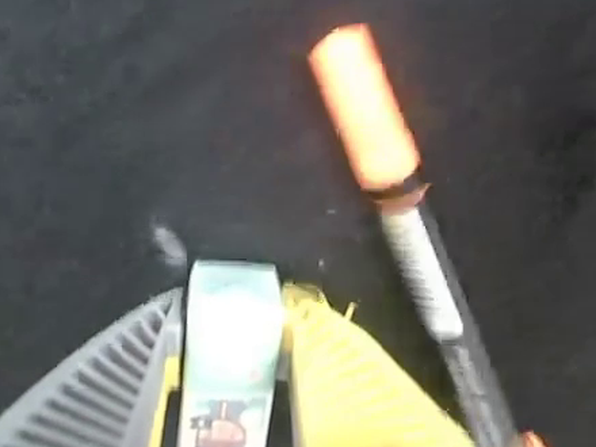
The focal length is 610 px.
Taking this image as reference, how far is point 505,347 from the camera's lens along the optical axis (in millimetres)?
163

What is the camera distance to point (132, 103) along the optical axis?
0.405 feet

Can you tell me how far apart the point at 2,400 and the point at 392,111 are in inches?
4.70

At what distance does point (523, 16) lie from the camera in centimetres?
12.6

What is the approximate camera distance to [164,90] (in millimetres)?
123

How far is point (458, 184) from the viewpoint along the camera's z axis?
14.0 centimetres

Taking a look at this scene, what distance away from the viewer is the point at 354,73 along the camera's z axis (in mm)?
121

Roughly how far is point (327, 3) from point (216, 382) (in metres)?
0.08

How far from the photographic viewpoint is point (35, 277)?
140 millimetres

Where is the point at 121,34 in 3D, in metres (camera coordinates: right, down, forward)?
(-0.035, -0.038, 0.119)

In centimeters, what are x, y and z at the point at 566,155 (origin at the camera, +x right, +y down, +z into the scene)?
(5.9, -1.5, 14.1)

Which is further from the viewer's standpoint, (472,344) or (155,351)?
(472,344)

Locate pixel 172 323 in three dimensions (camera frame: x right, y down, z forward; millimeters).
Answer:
(-23, 18, 112)

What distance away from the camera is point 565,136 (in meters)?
0.14

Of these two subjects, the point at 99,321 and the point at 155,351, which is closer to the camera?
the point at 155,351

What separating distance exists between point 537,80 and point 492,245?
0.127ft

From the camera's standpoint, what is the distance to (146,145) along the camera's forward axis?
12.7 centimetres

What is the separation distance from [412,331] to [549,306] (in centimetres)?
3.3

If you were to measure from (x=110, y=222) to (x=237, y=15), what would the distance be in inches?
2.15

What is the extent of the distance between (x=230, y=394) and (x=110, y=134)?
0.06 meters
